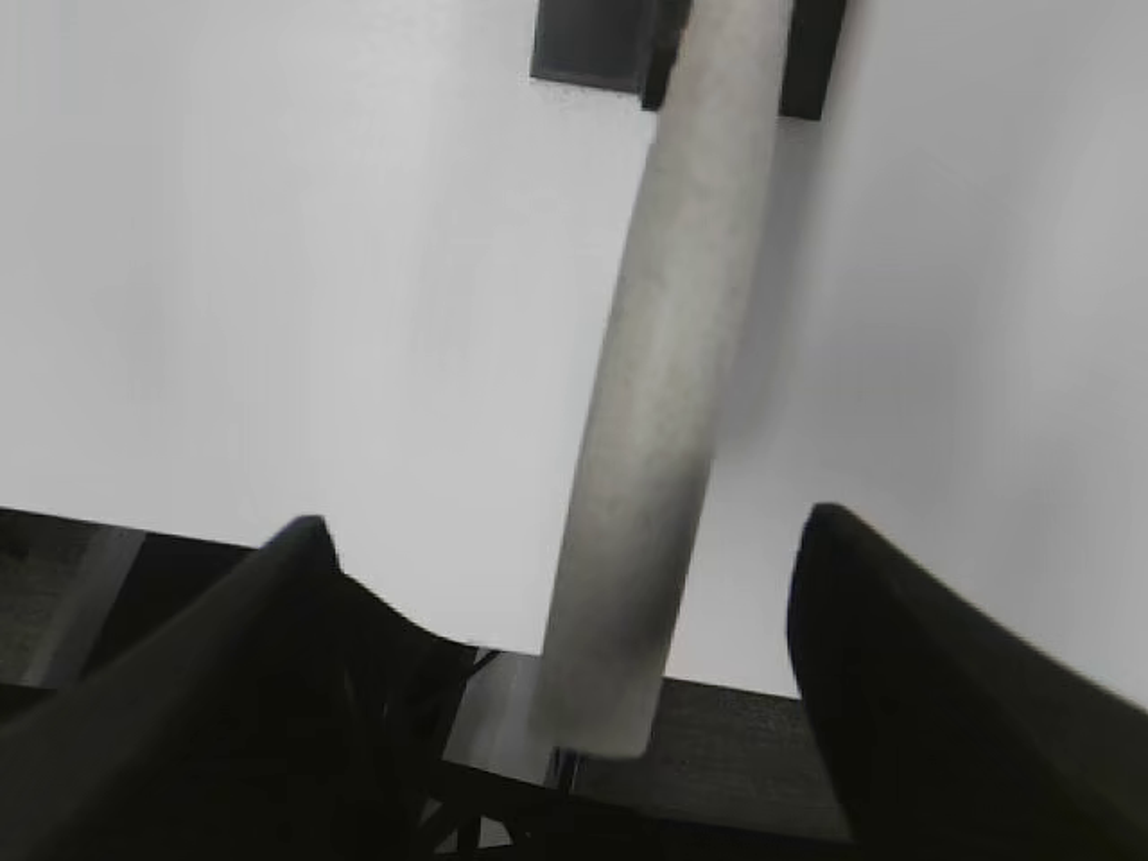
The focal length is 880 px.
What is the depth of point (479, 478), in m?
0.280
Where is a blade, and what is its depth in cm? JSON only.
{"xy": [655, 397], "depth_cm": 11.4}
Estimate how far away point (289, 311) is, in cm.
26.4
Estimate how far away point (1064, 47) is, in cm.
22.8
